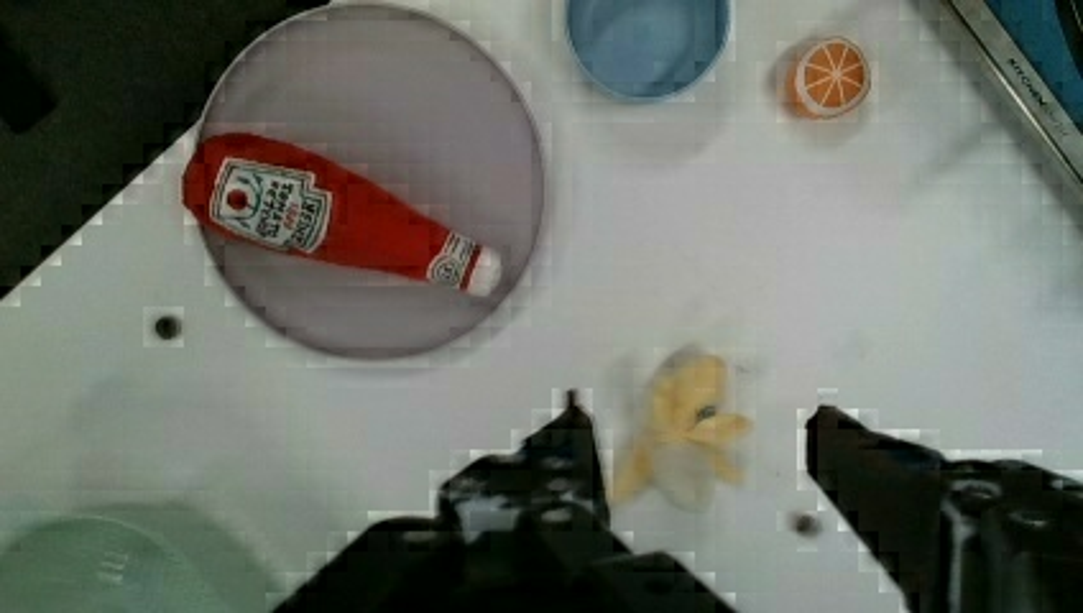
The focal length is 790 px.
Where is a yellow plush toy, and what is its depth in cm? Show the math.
Pixel: (685, 427)
Edges: (673, 502), (701, 354)
Size in the image = √((701 − 673)² + (502 − 354)²) = 151 px
Real size ≈ 10.7 cm
Distance = focal length × real size ÷ size in the image = 790 × 10.7 ÷ 151 = 56.0 cm
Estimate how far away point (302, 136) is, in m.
0.539
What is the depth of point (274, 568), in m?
0.557
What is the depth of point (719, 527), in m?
0.564
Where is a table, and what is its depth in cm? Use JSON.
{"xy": [767, 269], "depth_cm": 56.8}
